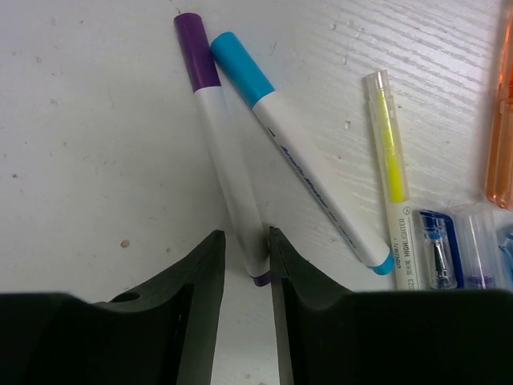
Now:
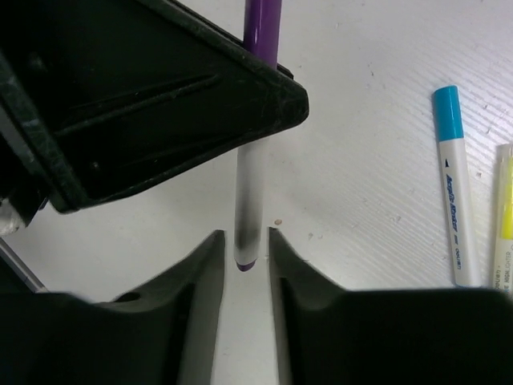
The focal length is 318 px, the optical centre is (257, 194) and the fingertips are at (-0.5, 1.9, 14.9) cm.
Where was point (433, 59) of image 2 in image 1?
out of view
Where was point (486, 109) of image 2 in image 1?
[337, 30]
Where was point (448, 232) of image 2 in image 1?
[322, 208]
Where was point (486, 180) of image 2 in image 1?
[358, 129]
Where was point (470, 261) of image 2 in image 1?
[360, 237]
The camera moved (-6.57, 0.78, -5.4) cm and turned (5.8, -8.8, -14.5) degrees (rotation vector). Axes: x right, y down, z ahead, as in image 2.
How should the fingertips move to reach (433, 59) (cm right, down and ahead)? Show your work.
Same point in image 1: out of view, so can't triangulate
Depth by eye ≈ 18.5 cm
Right of the camera ≈ 10.4 cm
Down from the camera ≈ -8.0 cm
Offset = (right, down, depth) - fingertips = (10.4, -8.0, 18.5) - (-0.5, 1.9, 14.9) = (10.9, -9.9, 3.6) cm
If I closed now, would that point be between the fingertips? no
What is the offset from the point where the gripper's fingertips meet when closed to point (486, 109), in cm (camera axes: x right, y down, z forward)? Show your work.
Same point in image 1: (337, 30)
Lens distortion: small
With the camera's turn undone = (337, 30) rotated by (-5.8, 8.8, 14.5) degrees = (422, 91)
Shift in x = 422 - 486 = -64 px
Pixels from centre = 422 - 257 = 165 px
Depth = (focal length × move right - pixels from centre × move ahead) / shift = (318 × (-6.57) - 165 × (-5.4)) / (-64) = (-2089.26 - (-891)) / (-64) = -1198.26 / (-64) = 18.7 cm
Right of the camera ≈ 13.7 cm
Down from the camera ≈ -5.1 cm
Offset = (right, down, depth) - fingertips = (13.7, -5.1, 18.7) - (-0.5, 1.9, 14.9) = (14.2, -7.0, 3.8) cm
If I closed now, would that point be between the fingertips? no
